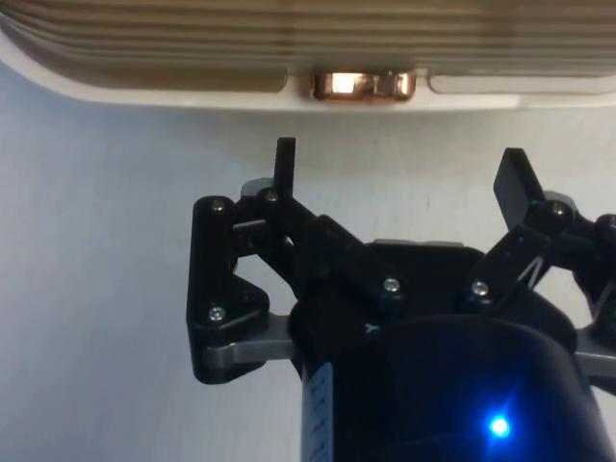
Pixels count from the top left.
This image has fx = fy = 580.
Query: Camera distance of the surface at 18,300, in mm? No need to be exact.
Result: 415 millimeters
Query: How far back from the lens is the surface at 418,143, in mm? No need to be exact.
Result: 399 millimeters
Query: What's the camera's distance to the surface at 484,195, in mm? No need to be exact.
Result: 408 millimeters
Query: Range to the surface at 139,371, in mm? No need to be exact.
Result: 430 millimeters
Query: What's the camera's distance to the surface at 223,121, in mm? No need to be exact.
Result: 392 millimeters
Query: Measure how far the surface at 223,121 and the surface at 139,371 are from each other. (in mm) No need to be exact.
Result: 191 millimeters
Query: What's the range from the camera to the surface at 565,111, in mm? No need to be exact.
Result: 397 millimeters
